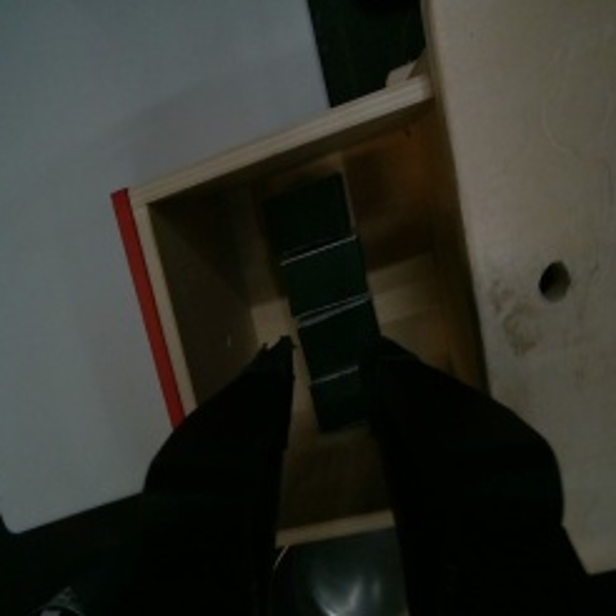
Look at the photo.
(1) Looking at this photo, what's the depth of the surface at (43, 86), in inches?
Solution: 7.9 inches
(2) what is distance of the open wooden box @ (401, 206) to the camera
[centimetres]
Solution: 19.5 centimetres
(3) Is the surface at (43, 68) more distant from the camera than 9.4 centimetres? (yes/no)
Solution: yes
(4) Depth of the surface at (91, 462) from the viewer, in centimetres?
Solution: 23.4 centimetres
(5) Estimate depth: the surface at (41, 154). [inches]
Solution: 8.1 inches
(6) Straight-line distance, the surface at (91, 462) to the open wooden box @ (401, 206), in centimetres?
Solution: 21.0 centimetres
